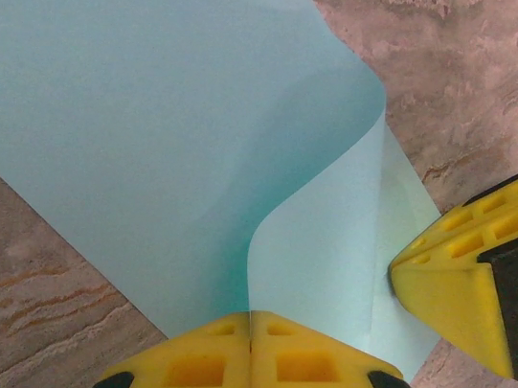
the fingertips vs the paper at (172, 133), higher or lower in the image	lower
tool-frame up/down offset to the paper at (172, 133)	up by 4.3 centimetres
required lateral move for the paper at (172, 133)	left
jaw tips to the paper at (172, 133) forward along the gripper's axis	2.7 centimetres
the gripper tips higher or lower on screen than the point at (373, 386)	higher
